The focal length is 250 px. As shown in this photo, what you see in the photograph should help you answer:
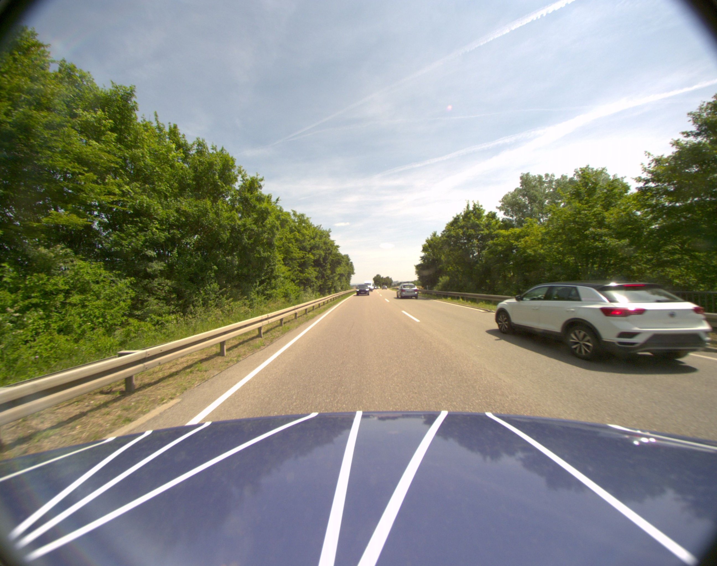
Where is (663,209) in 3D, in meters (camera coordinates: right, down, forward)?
(11.75, -2.97, 9.74)

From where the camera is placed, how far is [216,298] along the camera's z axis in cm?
1092

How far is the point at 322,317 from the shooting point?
43.8 ft

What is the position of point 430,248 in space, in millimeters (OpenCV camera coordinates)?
(11328, -6054, 40396)

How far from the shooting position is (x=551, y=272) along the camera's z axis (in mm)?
14789

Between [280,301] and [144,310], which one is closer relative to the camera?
[144,310]

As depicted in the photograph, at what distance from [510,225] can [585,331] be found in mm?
20131

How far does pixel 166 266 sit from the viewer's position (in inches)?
418

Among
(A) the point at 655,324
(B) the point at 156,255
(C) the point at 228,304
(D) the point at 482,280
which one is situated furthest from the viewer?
(D) the point at 482,280

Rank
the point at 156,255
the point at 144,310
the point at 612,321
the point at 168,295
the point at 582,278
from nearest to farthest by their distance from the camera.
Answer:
the point at 612,321, the point at 144,310, the point at 168,295, the point at 156,255, the point at 582,278

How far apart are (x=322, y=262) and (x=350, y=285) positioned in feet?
112

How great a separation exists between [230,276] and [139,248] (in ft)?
12.5

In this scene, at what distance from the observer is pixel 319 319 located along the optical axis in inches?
488

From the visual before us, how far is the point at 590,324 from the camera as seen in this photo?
463 cm

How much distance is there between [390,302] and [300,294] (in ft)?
25.9

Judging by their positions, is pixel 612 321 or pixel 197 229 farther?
pixel 197 229

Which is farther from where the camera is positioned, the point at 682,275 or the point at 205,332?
the point at 682,275

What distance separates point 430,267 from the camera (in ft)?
129

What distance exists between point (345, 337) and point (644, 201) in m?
12.1

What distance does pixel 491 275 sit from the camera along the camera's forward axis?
22760 mm

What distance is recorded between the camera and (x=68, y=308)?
18.8 ft

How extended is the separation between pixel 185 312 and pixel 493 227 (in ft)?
83.2

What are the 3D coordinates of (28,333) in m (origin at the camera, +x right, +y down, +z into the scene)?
(-6.67, 0.96, 5.06)
